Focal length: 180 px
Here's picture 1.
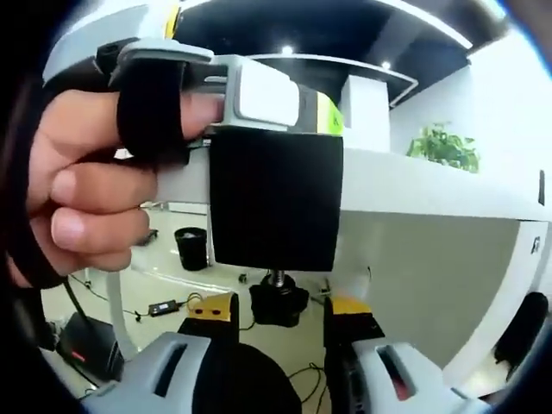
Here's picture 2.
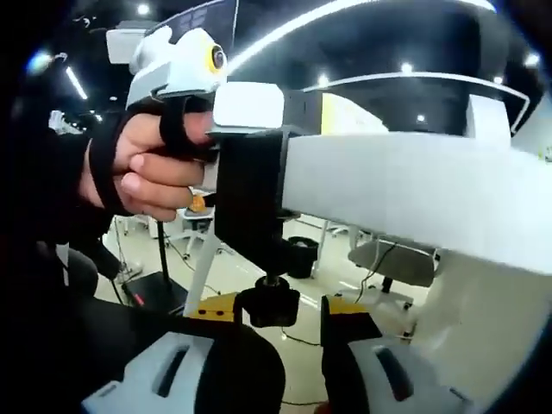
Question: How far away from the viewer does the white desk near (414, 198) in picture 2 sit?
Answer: around 1.3 inches

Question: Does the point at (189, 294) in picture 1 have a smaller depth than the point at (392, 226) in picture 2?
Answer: nope

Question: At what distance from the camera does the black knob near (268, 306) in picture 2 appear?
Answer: around 3.6 inches

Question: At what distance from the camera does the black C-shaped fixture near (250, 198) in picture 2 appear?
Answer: around 2.8 inches

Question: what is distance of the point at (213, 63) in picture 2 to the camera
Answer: around 3.8 inches

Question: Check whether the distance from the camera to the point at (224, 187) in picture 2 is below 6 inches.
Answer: yep

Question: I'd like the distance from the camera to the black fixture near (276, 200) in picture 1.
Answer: around 2.6 inches

